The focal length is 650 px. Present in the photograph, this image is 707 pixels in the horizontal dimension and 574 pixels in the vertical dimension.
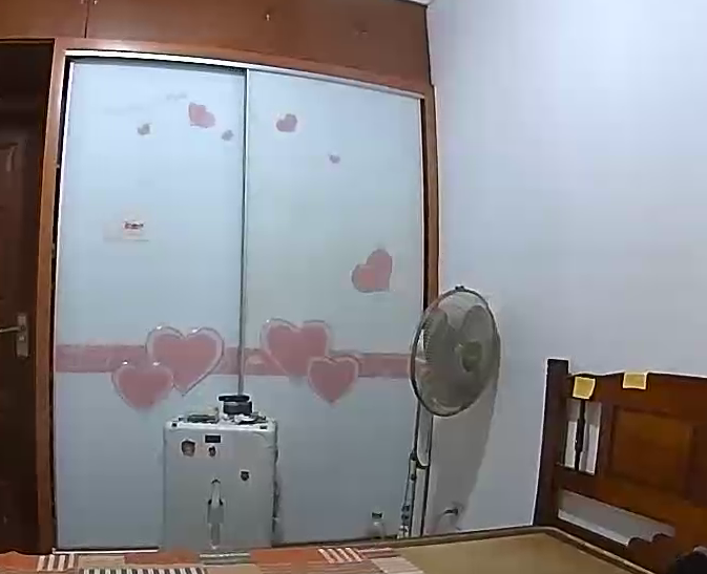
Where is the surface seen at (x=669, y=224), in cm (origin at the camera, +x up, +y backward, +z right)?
(20.7, -159.6, 85.4)

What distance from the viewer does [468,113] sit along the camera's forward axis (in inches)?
100.36

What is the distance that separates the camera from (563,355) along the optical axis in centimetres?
196.2

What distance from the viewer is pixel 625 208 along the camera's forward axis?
175.1 cm

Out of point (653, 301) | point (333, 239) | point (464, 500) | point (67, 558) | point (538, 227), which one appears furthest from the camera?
point (333, 239)

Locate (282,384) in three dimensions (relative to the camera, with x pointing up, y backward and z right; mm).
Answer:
(-370, -2424, -270)

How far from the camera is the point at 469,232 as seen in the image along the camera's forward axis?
8.256 feet

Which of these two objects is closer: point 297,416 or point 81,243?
point 81,243

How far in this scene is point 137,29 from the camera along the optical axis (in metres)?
2.305

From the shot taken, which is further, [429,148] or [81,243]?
[429,148]

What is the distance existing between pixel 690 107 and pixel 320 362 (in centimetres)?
163.4

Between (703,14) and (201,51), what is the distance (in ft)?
5.883

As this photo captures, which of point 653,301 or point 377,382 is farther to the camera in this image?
point 377,382

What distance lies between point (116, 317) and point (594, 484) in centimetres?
170.0

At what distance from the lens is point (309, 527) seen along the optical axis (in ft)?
7.870

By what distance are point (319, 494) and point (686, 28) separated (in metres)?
2.090

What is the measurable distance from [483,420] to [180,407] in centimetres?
111.8

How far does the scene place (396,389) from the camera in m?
2.604

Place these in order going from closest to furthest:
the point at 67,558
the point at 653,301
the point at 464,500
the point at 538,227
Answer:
1. the point at 67,558
2. the point at 653,301
3. the point at 538,227
4. the point at 464,500

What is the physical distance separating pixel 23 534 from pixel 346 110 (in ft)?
7.461

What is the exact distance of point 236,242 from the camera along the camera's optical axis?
7.938ft

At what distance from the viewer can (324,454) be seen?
8.057 feet

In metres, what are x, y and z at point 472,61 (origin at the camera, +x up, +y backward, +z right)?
(0.934, -2.518, 0.508)
